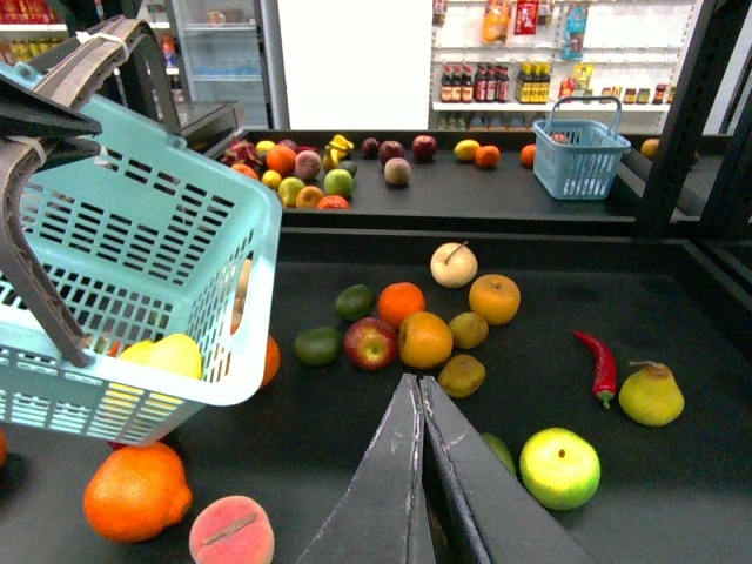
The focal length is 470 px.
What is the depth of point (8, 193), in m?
0.235
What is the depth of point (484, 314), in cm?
82.1
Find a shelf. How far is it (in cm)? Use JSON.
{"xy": [682, 319], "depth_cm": 84.8}
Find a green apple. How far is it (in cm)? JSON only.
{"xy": [561, 467], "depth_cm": 50.8}
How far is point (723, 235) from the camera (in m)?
1.024
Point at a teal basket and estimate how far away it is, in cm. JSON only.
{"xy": [142, 235], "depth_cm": 56.5}
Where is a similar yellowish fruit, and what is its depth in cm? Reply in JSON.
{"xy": [469, 330], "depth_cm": 76.1}
